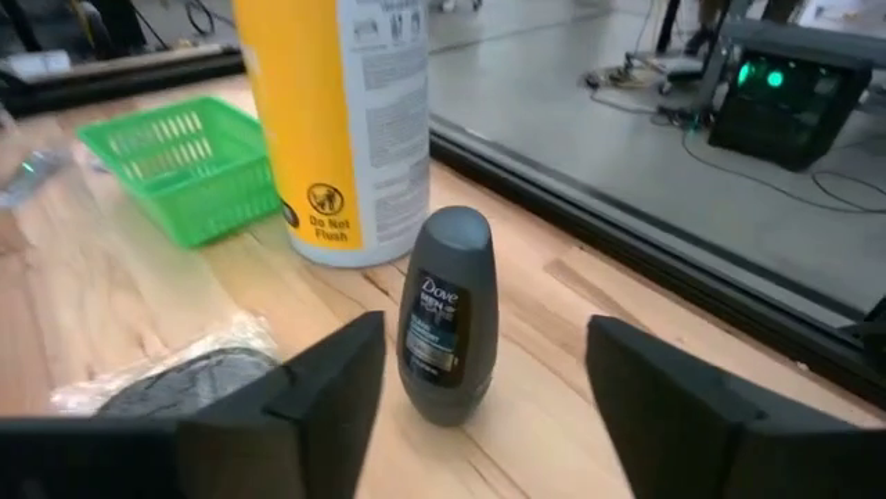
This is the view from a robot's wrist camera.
**Question:** how far left-right is the small dark grey bottle located at (446, 315) relative to the hand
In cm, please. Answer in JSON. Positive means left.
**Answer:** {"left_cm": 0.9}

**Question:** Camera-to-small dark grey bottle located at (446, 315) range (cm)? Answer in JSON.
**Answer:** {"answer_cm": 18.3}

